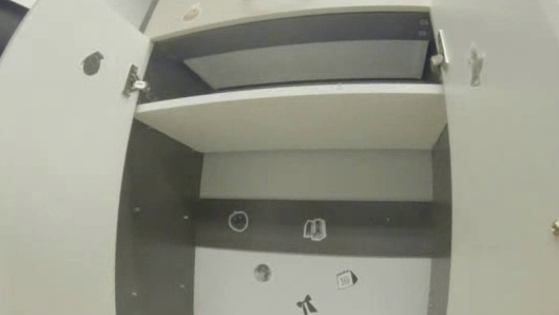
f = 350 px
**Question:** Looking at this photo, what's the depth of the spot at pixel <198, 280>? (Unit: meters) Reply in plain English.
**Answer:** The estimated depth of the spot at pixel <198, 280> from the camera is 0.717 m.

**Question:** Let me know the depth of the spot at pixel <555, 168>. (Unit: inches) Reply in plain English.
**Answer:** The camera sees the spot at pixel <555, 168> at a depth of 5.1 in.

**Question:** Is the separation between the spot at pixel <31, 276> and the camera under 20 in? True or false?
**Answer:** True

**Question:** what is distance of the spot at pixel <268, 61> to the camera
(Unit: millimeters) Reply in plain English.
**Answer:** The camera is separated from the spot at pixel <268, 61> by 659 mm.

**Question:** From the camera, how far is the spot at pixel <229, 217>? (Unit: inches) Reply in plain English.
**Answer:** In this image, the depth of the spot at pixel <229, 217> is roughly 29.0 in.

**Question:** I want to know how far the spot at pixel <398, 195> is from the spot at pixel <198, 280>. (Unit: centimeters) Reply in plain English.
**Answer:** The actual distance between the spot at pixel <398, 195> and the spot at pixel <198, 280> is close to 49.5 cm.

